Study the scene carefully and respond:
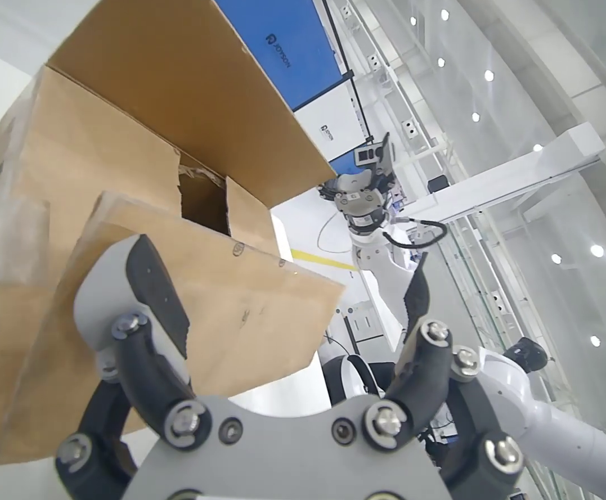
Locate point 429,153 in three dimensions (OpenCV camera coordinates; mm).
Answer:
(3524, -2712, 7562)

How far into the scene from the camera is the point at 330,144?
3.878m

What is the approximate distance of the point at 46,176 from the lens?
5.56 inches

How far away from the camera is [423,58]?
7583mm

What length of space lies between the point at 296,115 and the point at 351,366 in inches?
108.25

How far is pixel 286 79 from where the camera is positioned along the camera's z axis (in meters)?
2.646

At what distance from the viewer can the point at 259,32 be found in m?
2.121

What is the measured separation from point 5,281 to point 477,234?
966.3 cm

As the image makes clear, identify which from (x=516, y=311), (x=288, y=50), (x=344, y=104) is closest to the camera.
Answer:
(x=288, y=50)

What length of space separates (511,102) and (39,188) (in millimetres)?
9316

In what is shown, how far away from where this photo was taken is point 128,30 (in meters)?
0.170

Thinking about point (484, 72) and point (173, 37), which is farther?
point (484, 72)

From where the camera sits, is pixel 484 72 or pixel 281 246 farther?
pixel 484 72

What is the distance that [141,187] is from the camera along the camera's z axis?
209 mm

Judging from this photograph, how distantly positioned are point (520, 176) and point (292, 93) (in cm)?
586.3

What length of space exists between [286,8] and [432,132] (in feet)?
23.538

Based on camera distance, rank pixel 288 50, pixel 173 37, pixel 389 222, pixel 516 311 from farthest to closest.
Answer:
pixel 516 311 > pixel 288 50 > pixel 389 222 > pixel 173 37

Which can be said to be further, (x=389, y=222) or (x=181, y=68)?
(x=389, y=222)

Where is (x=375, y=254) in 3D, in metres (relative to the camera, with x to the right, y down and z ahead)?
(0.128, 0.008, 0.483)

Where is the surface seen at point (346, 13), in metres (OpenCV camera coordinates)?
(1.087, -5.915, 6.368)

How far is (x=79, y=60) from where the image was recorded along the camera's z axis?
170mm

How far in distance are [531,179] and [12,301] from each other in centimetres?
787.9

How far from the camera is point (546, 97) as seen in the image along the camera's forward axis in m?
5.890
